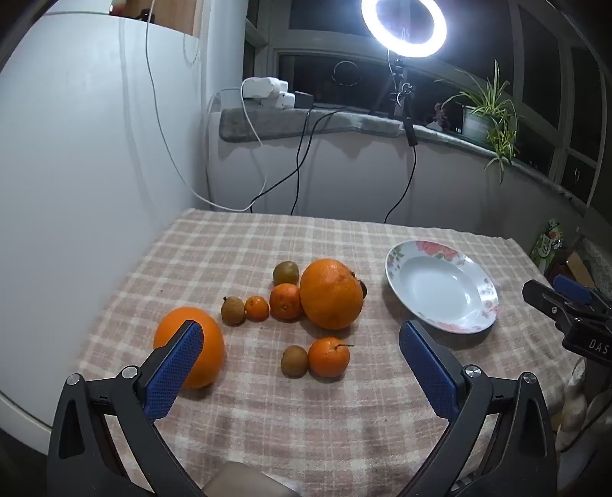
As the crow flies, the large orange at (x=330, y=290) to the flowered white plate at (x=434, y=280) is 0.193 meters.
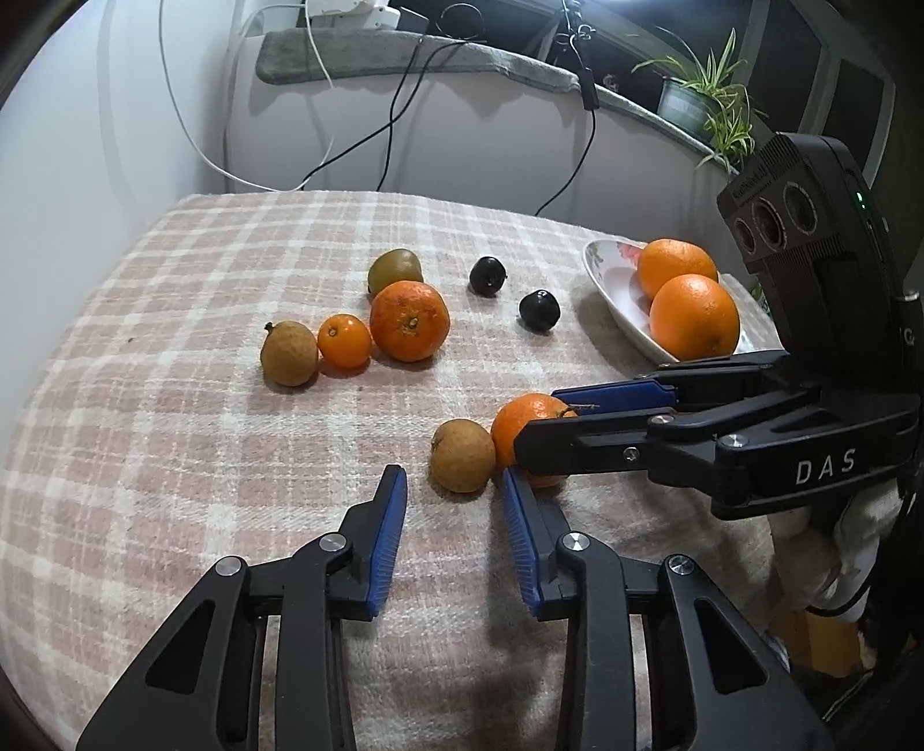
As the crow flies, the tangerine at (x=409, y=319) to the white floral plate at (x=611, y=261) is 0.203 meters.
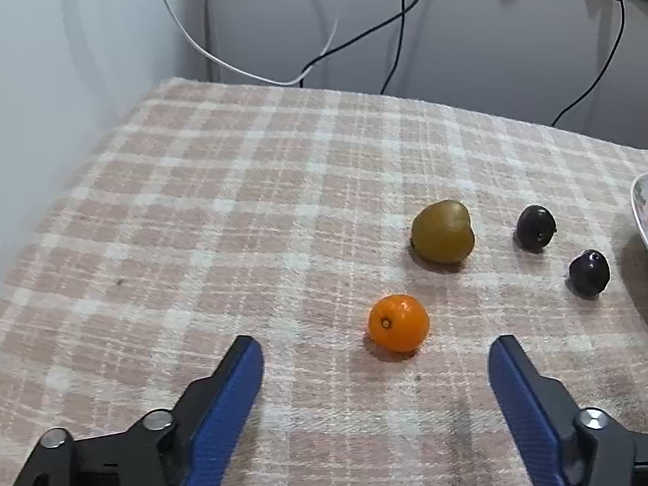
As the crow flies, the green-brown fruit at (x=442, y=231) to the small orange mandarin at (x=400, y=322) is 0.059 meters.
